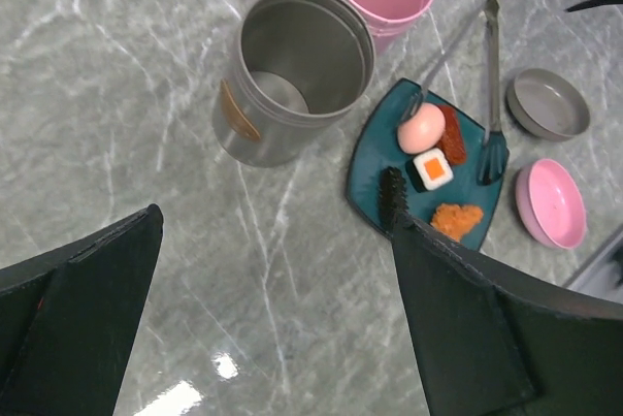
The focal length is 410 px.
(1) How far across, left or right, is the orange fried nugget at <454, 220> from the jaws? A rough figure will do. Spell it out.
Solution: One hundred seventy-nine millimetres to the right.
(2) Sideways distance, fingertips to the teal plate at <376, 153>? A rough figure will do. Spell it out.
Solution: Ninety-seven millimetres to the right.
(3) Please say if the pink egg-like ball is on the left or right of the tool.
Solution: Right.
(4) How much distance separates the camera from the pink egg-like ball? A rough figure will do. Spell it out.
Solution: Four hundred thirty-five millimetres.
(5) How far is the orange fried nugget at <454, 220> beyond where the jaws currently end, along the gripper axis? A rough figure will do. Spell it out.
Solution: One hundred fifty-seven millimetres.
